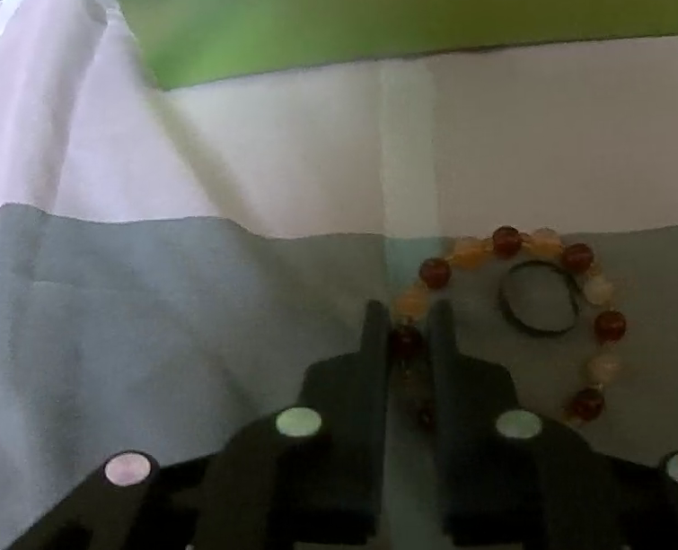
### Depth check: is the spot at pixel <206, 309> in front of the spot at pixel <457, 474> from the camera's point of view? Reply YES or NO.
NO

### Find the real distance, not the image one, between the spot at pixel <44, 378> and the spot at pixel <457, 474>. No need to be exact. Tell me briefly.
Somewhere around 11 cm.

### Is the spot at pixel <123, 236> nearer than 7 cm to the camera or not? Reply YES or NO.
NO

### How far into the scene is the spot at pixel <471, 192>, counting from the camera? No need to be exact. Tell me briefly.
14 cm, roughly.

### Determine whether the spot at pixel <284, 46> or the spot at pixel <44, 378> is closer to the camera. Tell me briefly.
The spot at pixel <44, 378>.

